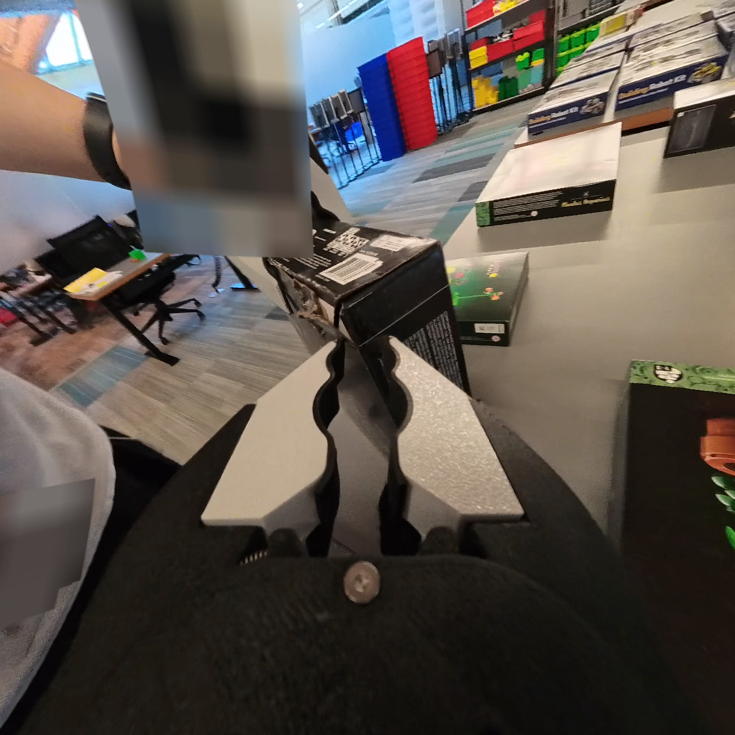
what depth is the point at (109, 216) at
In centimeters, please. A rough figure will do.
303 cm
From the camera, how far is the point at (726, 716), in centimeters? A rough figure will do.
15 cm
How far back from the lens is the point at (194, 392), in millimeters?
1993 mm
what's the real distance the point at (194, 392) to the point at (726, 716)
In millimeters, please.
2251 mm
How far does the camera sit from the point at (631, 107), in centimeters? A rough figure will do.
93 cm
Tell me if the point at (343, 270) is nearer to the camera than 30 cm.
Yep
